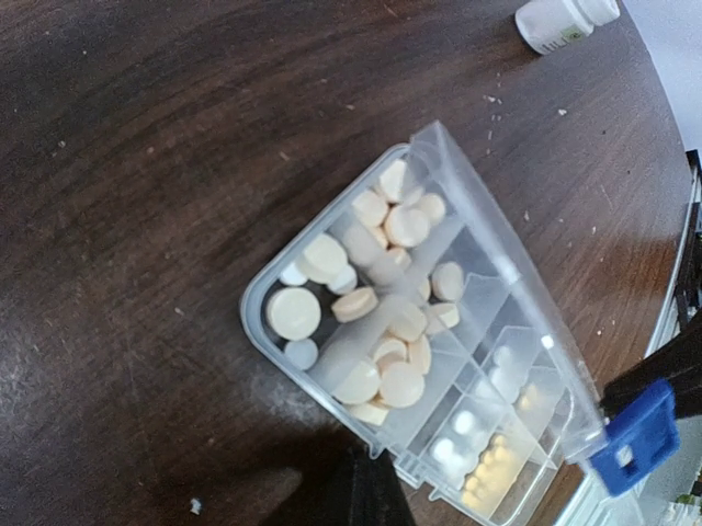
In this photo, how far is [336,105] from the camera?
9.8 centimetres

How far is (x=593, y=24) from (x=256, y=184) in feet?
0.562

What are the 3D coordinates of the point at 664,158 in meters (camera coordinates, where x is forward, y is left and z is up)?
(0.272, -0.304, 0.116)

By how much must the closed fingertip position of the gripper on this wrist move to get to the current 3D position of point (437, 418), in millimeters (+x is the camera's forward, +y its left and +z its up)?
(13, -22, 9)

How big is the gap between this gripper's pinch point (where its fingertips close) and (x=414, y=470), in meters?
0.018

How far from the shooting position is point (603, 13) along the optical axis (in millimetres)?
115

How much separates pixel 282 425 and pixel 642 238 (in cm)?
26.1

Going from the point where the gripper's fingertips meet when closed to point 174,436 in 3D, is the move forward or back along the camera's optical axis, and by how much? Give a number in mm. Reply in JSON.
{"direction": "back", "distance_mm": 19}

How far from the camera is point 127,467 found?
6.7 cm

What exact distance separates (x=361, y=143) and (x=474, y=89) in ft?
0.203

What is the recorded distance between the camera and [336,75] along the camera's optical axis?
0.099 metres

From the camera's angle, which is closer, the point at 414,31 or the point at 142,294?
the point at 142,294

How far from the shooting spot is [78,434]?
0.205 feet

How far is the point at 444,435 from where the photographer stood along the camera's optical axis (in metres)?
0.107

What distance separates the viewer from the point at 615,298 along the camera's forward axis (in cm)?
18.0

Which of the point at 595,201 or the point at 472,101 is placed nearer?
the point at 472,101

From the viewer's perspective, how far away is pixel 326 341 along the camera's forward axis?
91 millimetres

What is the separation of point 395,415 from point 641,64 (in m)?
0.446

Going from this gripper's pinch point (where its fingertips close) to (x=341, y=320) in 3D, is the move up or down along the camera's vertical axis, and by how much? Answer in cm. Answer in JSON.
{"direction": "up", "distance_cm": 4.1}

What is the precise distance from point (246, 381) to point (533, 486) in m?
0.132

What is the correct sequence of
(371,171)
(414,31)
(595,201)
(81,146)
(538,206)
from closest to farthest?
(81,146) < (371,171) < (414,31) < (538,206) < (595,201)

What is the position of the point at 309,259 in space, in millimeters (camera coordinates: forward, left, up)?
(85, 12, 3)

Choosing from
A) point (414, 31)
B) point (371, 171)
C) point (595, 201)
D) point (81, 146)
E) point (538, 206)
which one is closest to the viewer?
point (81, 146)

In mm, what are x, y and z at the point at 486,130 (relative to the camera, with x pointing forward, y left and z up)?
(129, -48, 55)

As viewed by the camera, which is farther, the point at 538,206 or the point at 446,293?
the point at 538,206

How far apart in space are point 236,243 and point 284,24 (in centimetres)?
6.8

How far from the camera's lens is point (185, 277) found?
3.07 inches
